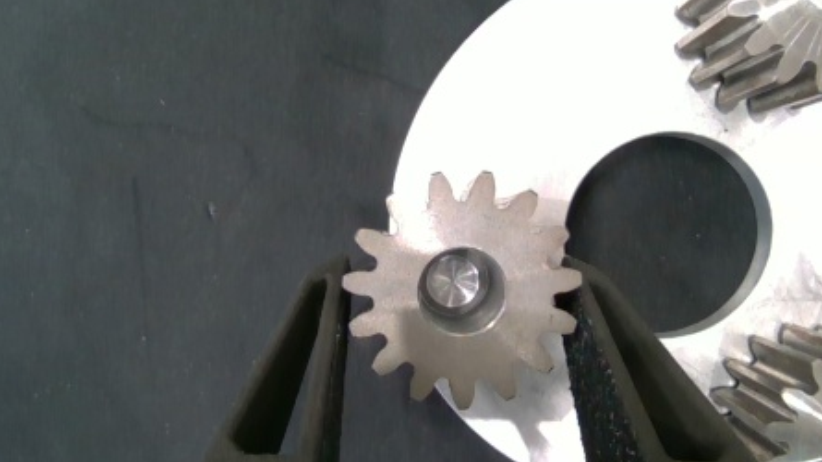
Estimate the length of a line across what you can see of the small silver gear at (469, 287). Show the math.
Physical size: about 3.6 cm
Edge pixels: (373, 303), (576, 271)
Size in pixels = sqrt((576 - 373)^2 + (303 - 271)^2) = 206 px
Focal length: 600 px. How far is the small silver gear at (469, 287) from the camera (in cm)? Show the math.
Distance from the camera = focal length * physical size / size in pixels = 600 * 3.6 / 206 = 10.5 cm
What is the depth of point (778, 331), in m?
0.15
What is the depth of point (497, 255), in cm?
10.4
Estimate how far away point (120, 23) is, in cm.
15.7
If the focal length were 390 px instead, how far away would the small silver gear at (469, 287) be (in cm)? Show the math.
Distance from the camera = focal length * physical size / size in pixels = 390 * 3.6 / 206 = 6.8 cm
